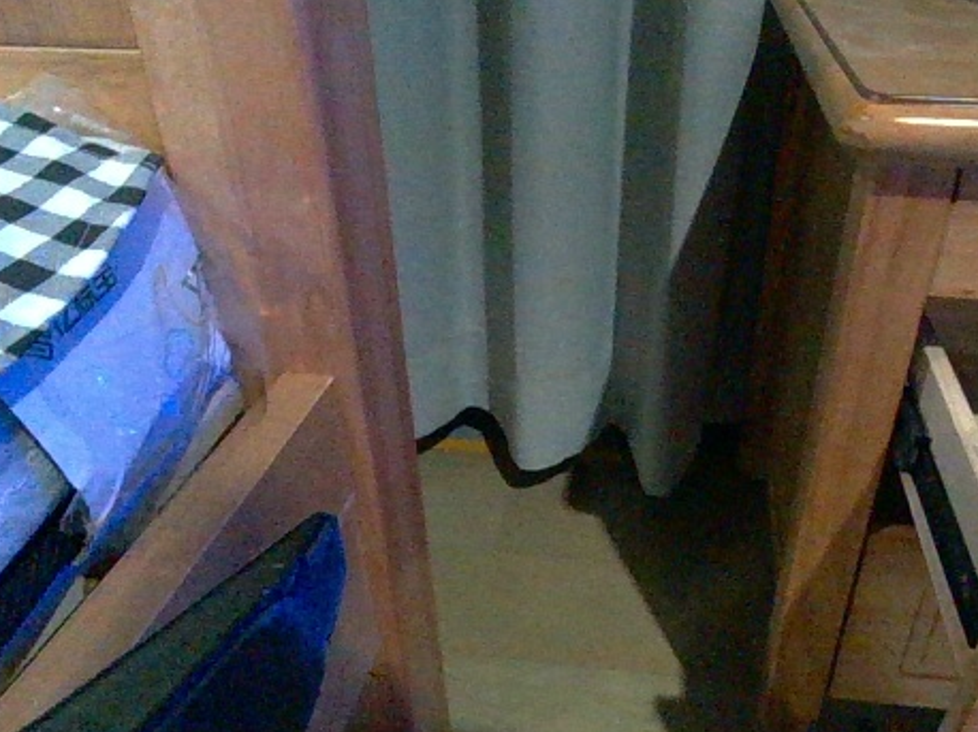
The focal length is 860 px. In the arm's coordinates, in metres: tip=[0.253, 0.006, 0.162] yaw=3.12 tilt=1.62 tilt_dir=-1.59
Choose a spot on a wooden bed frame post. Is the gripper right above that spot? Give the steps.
Wooden bed frame post: at (272, 214)
Spot straight below the gripper: below the image
Error right in the image ≈ -0.127 m
Error up in the image ≈ 0.217 m
Image right, in the arm's axes = (cos(yaw), sin(yaw)) = (cos(3.12), sin(3.12)) = (-1.000, 0.022)
Image up, in the arm's axes = (-sin(yaw), cos(yaw)) = (-0.022, -1.000)
Move = error right * image right + error up * image up = -0.127 * (-1.000, 0.022) + 0.217 * (-0.022, -1.000) = (0.122, -0.220) m
Goal = tip + move = (0.253, 0.006) + (0.122, -0.220) = (0.375, -0.214) m
Distance to move = sqrt(0.122^2 + (-0.220)^2) = 0.252 m
Lined up (within 0.02 m)? 0.252 >= 0.02, so no
